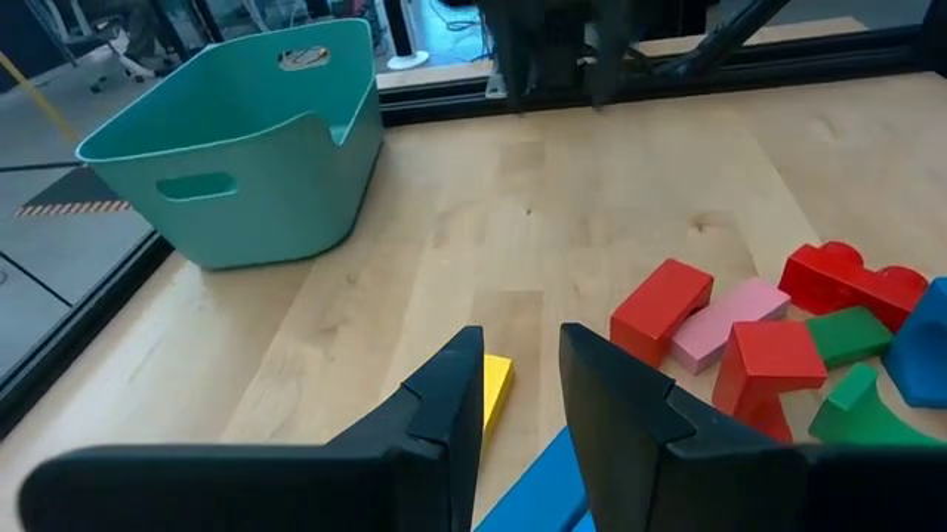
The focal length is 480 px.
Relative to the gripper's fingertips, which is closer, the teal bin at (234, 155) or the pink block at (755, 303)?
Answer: The pink block
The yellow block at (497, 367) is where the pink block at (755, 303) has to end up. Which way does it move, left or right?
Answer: Left
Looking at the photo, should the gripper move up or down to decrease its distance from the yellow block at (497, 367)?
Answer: Down
